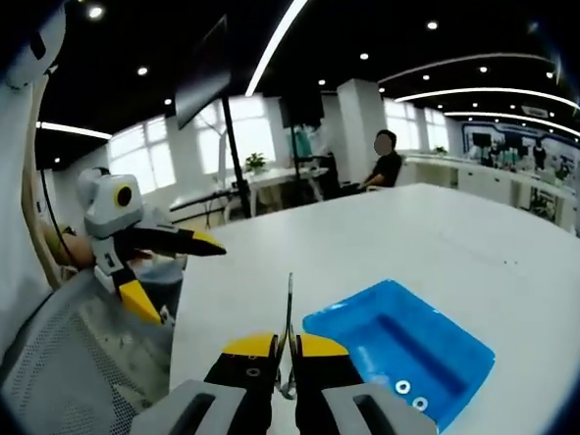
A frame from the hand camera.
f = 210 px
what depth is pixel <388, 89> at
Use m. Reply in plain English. It's 3.89 metres away.
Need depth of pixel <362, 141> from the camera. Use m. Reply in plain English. The camera is 3.57 metres from pixel <362, 141>.
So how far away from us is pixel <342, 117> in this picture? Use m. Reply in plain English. Close to 4.23 metres.
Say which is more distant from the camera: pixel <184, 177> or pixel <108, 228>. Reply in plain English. That's pixel <184, 177>.
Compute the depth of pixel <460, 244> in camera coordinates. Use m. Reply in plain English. Estimated at 0.35 metres.
